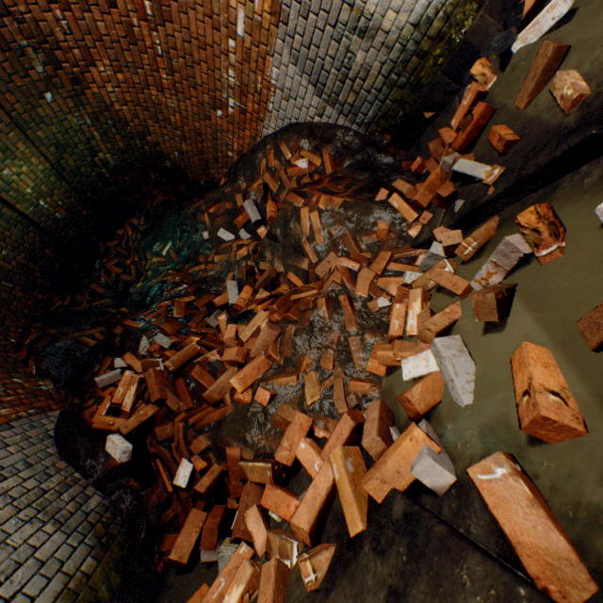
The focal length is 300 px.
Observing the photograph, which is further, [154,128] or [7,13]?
[154,128]

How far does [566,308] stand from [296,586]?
150cm

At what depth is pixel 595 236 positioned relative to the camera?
3.70ft

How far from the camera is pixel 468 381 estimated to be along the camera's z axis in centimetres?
125

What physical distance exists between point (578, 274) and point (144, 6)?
4.64 metres

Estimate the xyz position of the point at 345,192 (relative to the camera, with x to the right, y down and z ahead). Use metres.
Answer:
(0.47, -1.17, 3.23)

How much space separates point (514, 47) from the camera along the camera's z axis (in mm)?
2031

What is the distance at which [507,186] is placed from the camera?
169 centimetres

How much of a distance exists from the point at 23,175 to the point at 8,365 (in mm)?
2627

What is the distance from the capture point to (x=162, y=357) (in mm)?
2881

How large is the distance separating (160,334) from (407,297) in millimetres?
2382

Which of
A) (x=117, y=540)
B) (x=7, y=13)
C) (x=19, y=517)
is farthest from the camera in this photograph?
(x=7, y=13)

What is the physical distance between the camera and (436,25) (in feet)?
7.93

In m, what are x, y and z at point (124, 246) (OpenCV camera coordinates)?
(-3.43, -1.07, 5.86)

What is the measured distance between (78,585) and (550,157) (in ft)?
11.6

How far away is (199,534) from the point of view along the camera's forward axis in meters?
2.01

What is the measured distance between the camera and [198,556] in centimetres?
201

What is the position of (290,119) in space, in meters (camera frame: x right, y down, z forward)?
(-0.14, -2.39, 3.95)

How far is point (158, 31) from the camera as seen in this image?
3500 millimetres

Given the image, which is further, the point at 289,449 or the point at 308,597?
the point at 289,449

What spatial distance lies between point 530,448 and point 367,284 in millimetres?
1621

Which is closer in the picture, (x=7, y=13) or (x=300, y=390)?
(x=300, y=390)

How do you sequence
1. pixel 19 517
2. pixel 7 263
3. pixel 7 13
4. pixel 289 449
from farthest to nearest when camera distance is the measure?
pixel 7 263 > pixel 7 13 > pixel 19 517 > pixel 289 449
